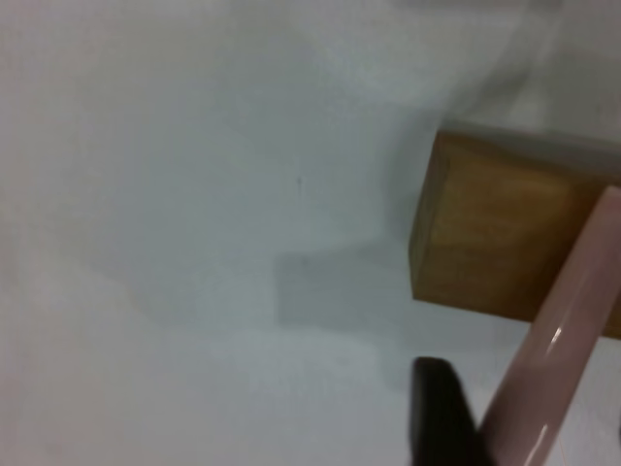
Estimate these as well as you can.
Prompt: Before the grasp: does the wooden block fit within a 1 centimetre grip aperture? Answer yes or no.
Response: No

Prompt: What's the distance to the pink handle from the camera position? Say it as you would aloud.
Response: Eleven centimetres

Prompt: What's the depth of the wooden block in this frame? Say it as you would aloud.
Response: Twelve centimetres

